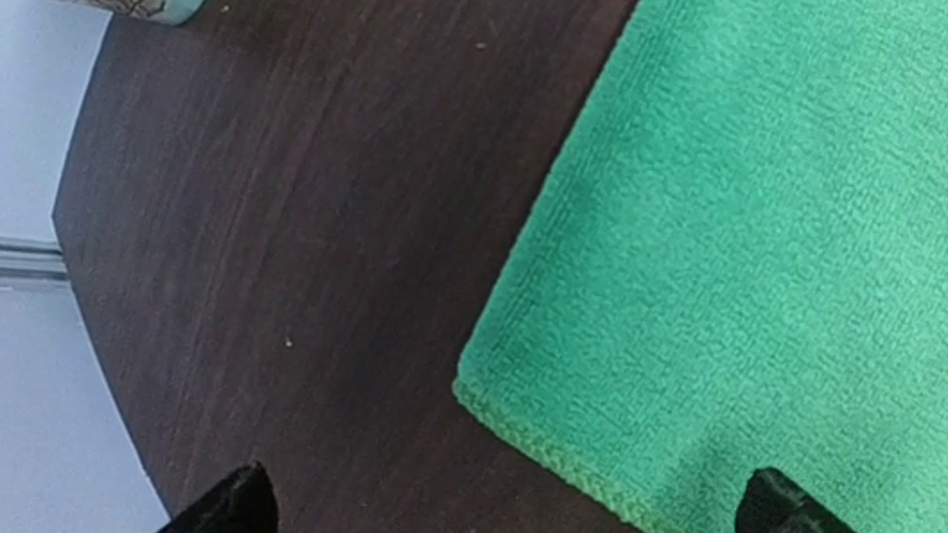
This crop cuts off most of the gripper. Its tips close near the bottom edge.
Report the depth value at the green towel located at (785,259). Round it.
11 cm
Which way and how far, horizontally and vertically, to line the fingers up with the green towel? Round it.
right: 5 cm, up: 3 cm
